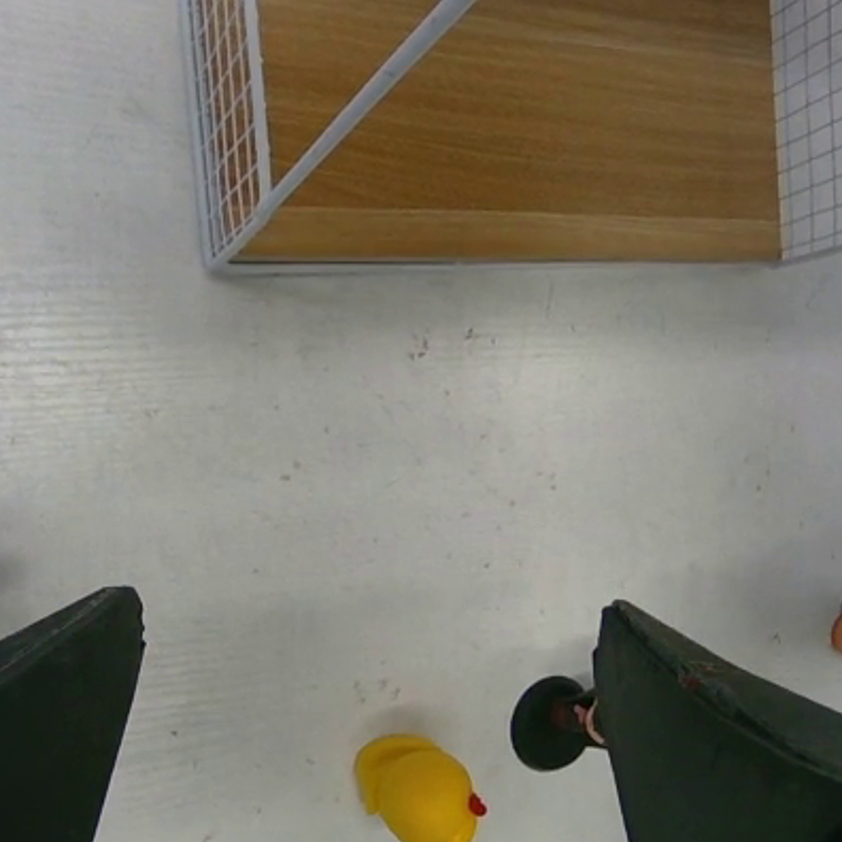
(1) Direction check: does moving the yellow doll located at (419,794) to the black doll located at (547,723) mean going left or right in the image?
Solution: right
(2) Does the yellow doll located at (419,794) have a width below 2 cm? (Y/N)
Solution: N
